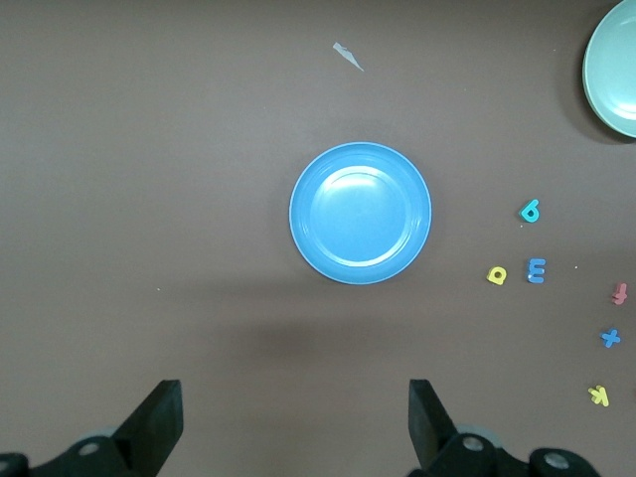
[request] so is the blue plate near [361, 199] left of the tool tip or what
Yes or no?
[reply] No
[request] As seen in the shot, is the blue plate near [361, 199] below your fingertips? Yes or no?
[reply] No.
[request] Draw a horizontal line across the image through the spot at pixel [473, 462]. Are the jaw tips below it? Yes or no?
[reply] No.
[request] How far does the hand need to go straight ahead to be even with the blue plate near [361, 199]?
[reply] 39.4 centimeters forward.
